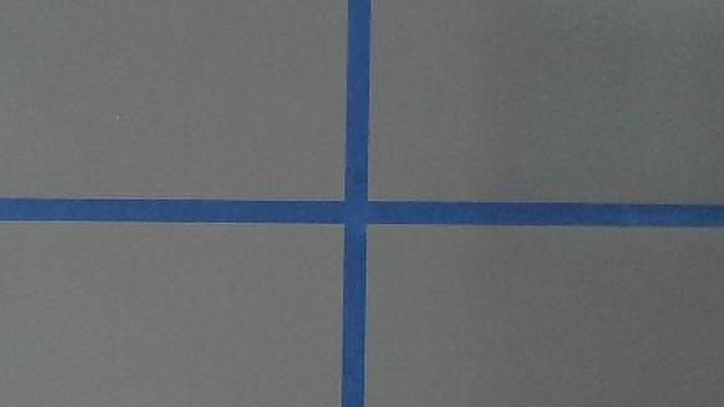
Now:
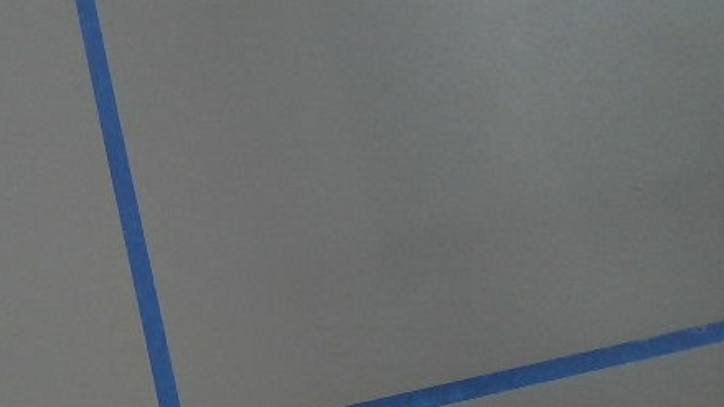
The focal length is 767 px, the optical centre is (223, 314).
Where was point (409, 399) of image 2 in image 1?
[618, 212]
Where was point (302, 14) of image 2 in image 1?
out of view
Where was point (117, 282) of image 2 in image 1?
[332, 11]
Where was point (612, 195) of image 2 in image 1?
out of view
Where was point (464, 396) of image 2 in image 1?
[679, 222]
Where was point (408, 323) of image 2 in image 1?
[641, 129]
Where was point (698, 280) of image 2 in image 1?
out of view
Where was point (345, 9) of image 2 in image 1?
out of view
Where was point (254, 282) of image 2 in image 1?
[482, 44]
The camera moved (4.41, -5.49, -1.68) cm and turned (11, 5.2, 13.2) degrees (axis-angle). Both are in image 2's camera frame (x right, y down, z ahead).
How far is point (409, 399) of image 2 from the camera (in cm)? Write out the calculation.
In image 1: (618, 212)
Lens distortion: small
Corrected for the turn = (618, 212) rotated by (-11, -5.2, -13.2) degrees = (513, 285)
Parallax in y = 285 − 399 = -114 px
Pixels from centre = 285 − 314 = -29 px
Depth = (focal length × move down − pixels from centre × move ahead) ÷ parallax = (767 × (-5.49) − (-29) × (-1.68)) ÷ (-114) = (-4210.83 − 48.72) ÷ (-114) = -4259.55 ÷ (-114) = 37.4 cm
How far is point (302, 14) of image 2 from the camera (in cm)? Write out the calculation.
In image 1: out of view, so can't triangulate
Estimated depth ≈ 40.4 cm
